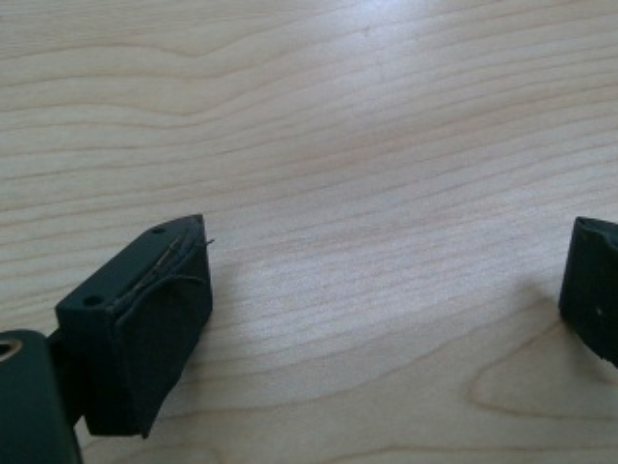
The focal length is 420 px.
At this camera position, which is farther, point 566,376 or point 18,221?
point 18,221

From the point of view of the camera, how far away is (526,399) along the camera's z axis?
0.087 m

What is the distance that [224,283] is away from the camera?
105 millimetres

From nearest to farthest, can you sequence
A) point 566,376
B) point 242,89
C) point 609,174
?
point 566,376, point 609,174, point 242,89

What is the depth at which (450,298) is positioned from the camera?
0.098 metres

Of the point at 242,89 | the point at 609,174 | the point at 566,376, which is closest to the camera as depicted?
the point at 566,376

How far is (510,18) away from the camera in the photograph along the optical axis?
0.138 meters

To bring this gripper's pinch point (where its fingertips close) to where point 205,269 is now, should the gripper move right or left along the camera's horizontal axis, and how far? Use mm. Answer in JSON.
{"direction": "left", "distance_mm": 41}

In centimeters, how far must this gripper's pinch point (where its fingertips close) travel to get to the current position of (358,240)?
1.0

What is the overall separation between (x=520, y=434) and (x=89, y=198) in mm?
121

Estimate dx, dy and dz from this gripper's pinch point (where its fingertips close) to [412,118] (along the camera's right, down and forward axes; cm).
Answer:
(1.2, -4.1, 1.0)

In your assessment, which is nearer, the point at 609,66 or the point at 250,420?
the point at 250,420

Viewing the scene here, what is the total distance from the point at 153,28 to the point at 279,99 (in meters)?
0.056

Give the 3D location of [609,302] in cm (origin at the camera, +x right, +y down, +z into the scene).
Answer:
(5.3, 1.2, 6.9)

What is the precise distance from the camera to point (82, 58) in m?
0.143

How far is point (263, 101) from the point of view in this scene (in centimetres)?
13.0

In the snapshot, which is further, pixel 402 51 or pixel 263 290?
pixel 402 51

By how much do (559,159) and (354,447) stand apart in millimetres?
93

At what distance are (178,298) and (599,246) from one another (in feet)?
0.253

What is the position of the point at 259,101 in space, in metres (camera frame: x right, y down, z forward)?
(-0.015, -0.040, 0.130)

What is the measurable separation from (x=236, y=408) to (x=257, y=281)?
2.9 centimetres

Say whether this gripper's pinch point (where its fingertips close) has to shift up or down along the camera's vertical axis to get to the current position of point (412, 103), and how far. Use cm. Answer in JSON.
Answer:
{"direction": "up", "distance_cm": 4.7}

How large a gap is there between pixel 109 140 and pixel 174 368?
79 mm

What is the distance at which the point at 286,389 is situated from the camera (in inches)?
3.65

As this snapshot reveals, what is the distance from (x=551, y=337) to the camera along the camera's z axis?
0.302 feet

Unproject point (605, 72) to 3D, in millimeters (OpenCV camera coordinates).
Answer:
(94, -51, 125)

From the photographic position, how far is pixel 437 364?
0.302ft
